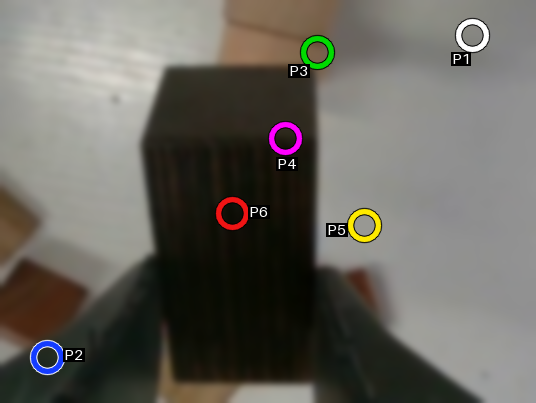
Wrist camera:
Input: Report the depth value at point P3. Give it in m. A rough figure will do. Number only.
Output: 0.22
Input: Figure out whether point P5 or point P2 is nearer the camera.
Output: point P2
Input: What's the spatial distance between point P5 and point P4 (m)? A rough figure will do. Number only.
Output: 0.17
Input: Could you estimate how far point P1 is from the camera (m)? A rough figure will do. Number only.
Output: 0.26
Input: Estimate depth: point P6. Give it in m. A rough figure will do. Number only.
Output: 0.14
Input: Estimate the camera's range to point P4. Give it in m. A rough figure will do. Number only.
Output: 0.13
